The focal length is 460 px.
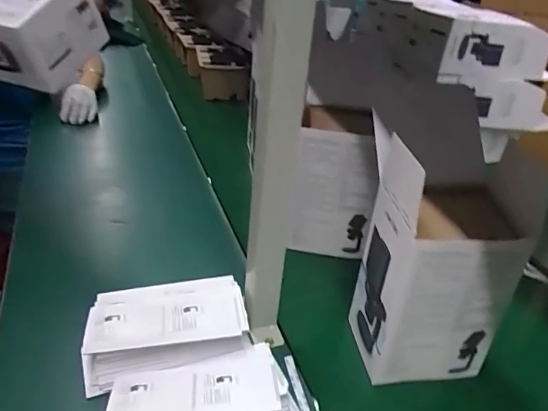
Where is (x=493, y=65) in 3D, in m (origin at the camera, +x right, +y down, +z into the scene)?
(0.492, -0.311, 0.992)

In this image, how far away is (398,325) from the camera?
53.0cm

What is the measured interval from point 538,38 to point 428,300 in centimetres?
79.0

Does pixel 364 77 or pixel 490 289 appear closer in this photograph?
pixel 490 289

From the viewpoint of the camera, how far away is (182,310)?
0.590 m

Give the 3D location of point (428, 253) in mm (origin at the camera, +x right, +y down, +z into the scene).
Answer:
(160, 49, 466)

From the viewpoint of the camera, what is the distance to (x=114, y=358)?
1.826 ft

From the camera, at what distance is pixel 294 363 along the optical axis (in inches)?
23.06

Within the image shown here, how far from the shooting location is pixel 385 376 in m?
0.573

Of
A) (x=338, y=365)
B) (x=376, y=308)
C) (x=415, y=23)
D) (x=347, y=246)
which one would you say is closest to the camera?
(x=376, y=308)

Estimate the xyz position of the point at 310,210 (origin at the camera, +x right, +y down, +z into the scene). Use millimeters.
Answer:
(62, 9, 746)

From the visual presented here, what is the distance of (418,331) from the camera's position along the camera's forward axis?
53.1 cm

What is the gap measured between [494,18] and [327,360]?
0.802 m

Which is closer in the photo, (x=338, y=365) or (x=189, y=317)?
(x=189, y=317)

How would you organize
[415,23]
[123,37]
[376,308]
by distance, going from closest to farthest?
[376,308] < [415,23] < [123,37]

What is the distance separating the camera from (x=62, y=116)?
1129mm

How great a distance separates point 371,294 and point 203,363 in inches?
8.75

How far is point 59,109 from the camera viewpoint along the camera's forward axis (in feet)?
3.673

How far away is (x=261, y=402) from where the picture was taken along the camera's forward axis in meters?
0.498

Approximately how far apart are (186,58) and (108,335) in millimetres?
1255

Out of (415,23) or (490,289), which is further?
(415,23)

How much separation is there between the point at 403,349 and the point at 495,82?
0.734 m

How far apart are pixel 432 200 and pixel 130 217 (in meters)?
0.906
